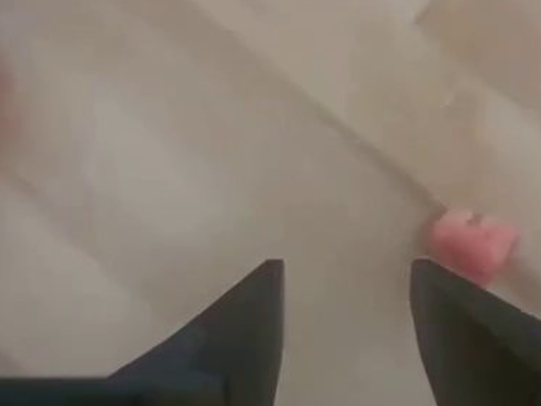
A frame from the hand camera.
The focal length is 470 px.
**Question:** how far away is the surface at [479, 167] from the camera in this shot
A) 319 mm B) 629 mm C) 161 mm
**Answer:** C

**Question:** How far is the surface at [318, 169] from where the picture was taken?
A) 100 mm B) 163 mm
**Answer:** B

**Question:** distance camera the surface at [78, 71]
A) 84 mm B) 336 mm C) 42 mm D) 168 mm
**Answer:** D

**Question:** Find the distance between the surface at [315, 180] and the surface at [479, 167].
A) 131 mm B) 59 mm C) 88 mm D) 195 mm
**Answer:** B

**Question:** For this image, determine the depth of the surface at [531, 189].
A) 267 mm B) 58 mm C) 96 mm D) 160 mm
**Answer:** D

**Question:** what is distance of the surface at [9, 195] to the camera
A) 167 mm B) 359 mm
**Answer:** A

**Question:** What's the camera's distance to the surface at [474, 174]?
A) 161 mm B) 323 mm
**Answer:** A

